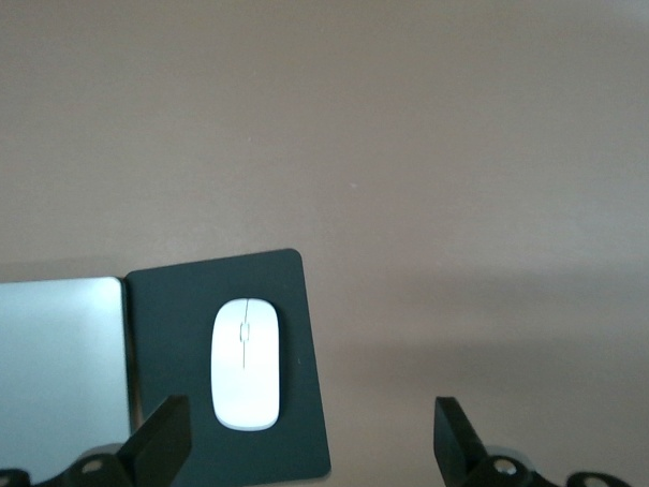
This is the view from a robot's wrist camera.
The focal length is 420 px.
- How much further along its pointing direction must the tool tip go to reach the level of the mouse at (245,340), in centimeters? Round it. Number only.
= 19
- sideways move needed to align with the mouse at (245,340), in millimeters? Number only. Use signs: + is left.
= 69
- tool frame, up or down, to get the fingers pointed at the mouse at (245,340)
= down
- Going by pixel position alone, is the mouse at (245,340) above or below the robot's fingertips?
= above
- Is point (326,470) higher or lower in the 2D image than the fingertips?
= lower
